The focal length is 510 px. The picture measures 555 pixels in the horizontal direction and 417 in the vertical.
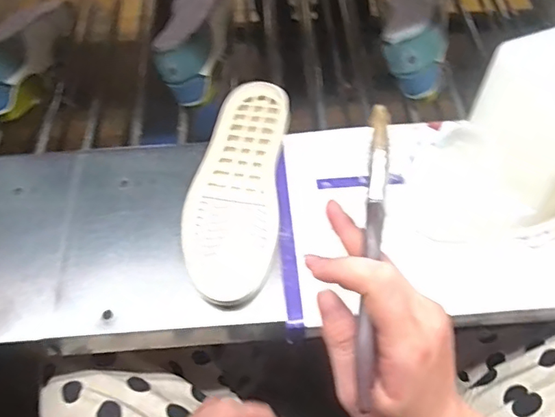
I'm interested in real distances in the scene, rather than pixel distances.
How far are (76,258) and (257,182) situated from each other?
0.21 m

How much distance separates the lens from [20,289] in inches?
20.58

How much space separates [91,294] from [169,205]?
0.13 meters

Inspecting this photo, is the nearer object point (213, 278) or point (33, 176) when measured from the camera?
point (213, 278)

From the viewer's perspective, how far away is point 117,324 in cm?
51.0

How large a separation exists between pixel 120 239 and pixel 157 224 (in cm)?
4.3

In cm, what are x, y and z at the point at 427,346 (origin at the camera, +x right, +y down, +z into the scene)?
(8.0, 7.3, 27.1)

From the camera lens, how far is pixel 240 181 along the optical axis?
585 mm

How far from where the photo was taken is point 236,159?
23.60 inches

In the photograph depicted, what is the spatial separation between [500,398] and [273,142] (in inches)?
14.90

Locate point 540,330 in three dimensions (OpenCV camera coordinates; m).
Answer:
(0.313, 0.145, 0.604)

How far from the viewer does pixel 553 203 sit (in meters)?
0.52

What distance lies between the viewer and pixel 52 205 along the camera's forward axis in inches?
22.80

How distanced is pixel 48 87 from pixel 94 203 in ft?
0.93

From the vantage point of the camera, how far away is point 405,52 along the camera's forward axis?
2.111 feet

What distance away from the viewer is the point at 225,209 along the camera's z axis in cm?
57.0

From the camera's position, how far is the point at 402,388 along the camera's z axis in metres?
0.27

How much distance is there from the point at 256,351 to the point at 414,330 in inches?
23.10

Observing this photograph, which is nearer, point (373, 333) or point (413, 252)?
point (373, 333)

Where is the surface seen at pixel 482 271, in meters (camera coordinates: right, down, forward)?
(0.215, 0.066, 0.531)

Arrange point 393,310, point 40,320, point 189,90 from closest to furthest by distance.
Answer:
point 393,310
point 40,320
point 189,90

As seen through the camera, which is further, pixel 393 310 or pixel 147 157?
pixel 147 157

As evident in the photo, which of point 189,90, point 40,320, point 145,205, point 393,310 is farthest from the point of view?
point 189,90
